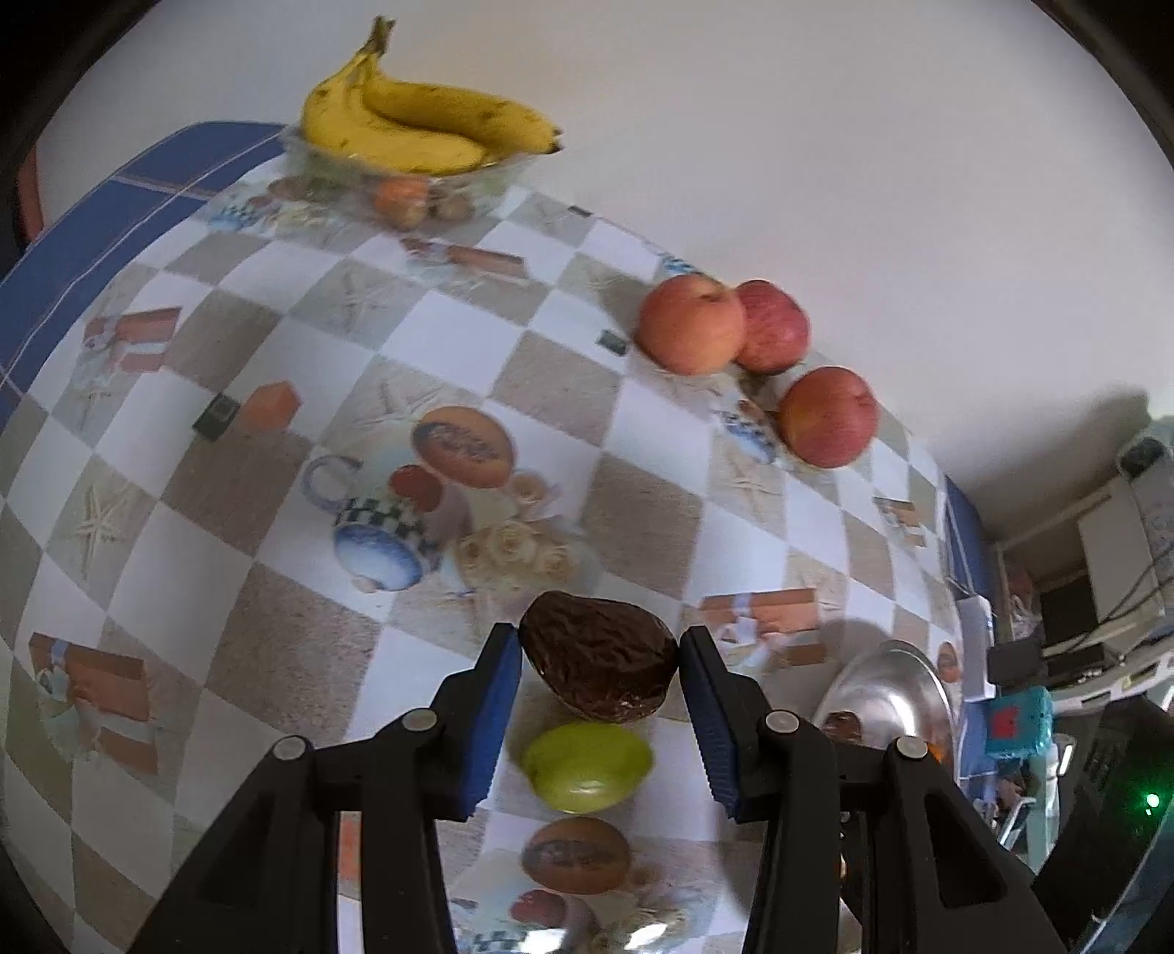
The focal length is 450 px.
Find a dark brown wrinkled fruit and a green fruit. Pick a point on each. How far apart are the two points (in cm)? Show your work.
Dark brown wrinkled fruit: at (605, 657), depth ≈ 10.7 cm
Green fruit: at (580, 766), depth ≈ 14.8 cm
Offset across the image ≈ 5.8 cm
Depth offset = 14.8 - 10.7 = 4.1 cm
Distance = √(offset across the image² + depth offset²) = √(5.8² + 4.1²) = 7.1 cm
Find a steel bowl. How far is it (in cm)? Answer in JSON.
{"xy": [894, 690], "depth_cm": 26.9}
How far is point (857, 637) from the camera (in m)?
0.272
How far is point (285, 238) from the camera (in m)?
0.211
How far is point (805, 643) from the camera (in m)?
0.252
